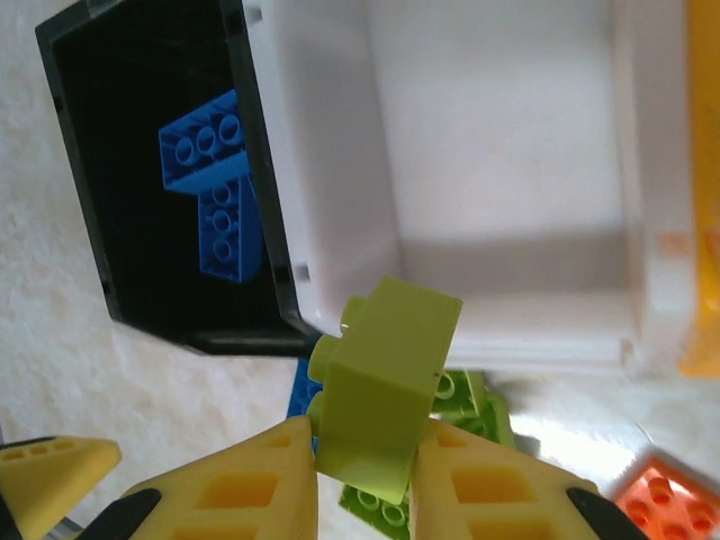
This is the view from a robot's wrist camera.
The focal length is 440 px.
> Could you figure out which of the lime green brick seen at column 388, row 384 and pixel column 651, row 233 is farther away?
Pixel column 651, row 233
> How far away does the white bin seen at column 495, row 135 sit from the point where this was shot in centimetres?
19.2 centimeters
> what's the gap in depth from pixel column 401, row 440 to pixel column 567, row 350
Report lengths in centimetres.
7.8 centimeters
> Tell me if pixel column 96, row 322 is nearer to the camera than 90 centimeters. Return a boolean.
True
> Checking: how far is pixel column 271, row 142 from my camera right now in centimetres?
15.5 centimeters
> Not the pixel distance, the real one: how far is the white bin seen at column 495, row 135 from the lime green brick seen at column 388, row 384 in centimetres?
15.0 centimeters
